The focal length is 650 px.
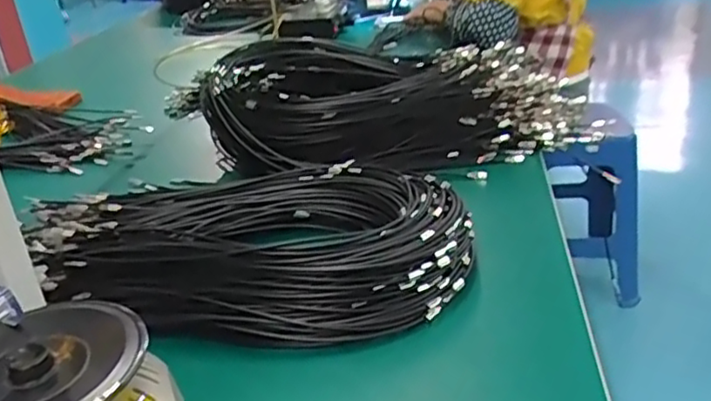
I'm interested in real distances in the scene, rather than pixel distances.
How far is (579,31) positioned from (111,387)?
149.7 cm

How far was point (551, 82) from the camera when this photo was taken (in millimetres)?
957

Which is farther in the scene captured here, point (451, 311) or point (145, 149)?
point (145, 149)

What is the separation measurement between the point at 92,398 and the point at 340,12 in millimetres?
1577

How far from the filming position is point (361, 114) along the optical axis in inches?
34.06

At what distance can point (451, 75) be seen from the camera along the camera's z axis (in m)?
0.945

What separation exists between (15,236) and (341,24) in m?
1.421

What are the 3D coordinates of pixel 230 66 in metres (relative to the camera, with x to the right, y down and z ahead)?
(-0.186, -0.199, 0.965)

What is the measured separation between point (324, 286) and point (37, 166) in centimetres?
65.5

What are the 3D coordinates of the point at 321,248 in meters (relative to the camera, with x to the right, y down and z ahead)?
(-0.031, 0.042, 0.579)

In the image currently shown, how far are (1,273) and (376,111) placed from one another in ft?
1.706

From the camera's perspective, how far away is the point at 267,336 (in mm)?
558

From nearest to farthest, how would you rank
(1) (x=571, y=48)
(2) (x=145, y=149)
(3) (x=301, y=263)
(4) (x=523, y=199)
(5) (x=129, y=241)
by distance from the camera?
(3) (x=301, y=263), (5) (x=129, y=241), (4) (x=523, y=199), (2) (x=145, y=149), (1) (x=571, y=48)

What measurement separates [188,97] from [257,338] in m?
0.796

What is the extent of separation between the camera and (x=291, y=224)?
2.441 ft

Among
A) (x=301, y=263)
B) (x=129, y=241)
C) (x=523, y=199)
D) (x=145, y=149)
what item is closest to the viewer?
(x=301, y=263)

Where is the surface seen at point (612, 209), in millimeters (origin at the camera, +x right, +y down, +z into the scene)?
(750, 27, 1893)

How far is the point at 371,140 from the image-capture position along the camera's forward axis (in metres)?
0.871

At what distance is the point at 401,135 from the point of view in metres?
0.883

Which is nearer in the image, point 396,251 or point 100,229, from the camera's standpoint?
point 396,251

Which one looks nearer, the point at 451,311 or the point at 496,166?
the point at 451,311

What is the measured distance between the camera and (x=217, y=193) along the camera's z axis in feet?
2.569

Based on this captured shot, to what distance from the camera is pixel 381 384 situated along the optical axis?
20.29 inches
